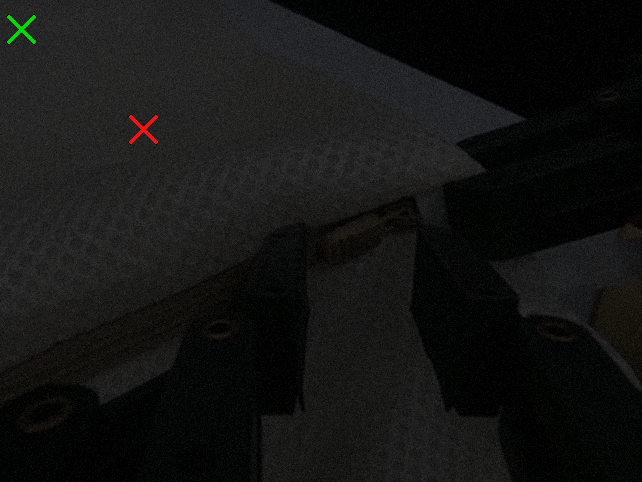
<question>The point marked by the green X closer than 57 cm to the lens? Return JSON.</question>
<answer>{"estimate": true}</answer>
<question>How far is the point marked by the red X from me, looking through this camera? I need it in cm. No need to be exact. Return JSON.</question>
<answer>{"estimate_cm": 21}</answer>
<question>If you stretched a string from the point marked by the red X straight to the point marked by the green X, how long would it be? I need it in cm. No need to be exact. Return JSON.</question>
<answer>{"estimate_cm": 12}</answer>
